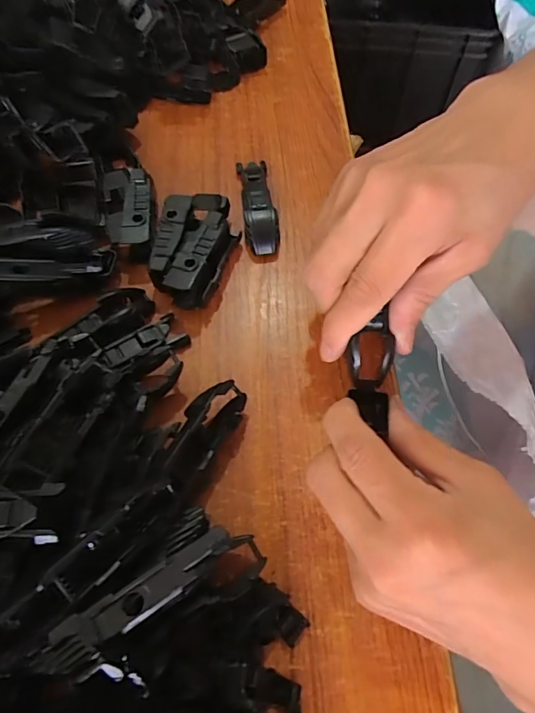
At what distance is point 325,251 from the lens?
0.599 ft

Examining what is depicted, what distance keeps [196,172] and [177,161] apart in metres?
0.017

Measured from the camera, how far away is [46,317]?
0.827ft

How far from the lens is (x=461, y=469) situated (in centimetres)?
18.1

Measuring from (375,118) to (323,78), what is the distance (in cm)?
78.4

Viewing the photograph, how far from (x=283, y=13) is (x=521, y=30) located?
727 millimetres

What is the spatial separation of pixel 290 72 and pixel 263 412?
269 mm

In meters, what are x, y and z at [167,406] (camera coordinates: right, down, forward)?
(-0.050, 0.025, 0.233)

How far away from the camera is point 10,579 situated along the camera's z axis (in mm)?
159

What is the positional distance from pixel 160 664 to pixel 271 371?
0.130 m

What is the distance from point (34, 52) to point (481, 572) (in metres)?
0.364

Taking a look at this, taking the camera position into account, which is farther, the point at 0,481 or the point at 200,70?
the point at 200,70

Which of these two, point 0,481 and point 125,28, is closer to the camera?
point 0,481

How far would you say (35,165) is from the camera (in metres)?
0.276

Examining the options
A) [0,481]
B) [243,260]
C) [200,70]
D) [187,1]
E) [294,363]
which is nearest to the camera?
[0,481]

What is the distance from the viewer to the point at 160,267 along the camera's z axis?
239 millimetres

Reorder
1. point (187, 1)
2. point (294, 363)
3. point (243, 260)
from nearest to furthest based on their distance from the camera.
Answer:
point (294, 363), point (243, 260), point (187, 1)

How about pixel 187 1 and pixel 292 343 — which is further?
pixel 187 1

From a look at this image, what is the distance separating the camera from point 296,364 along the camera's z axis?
0.794ft

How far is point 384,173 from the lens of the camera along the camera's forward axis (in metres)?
0.168

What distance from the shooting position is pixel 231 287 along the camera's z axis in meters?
0.262

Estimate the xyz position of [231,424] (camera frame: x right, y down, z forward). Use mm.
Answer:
(-17, 31, 217)

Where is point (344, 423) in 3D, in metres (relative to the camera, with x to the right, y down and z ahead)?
(0.032, 0.027, 0.188)
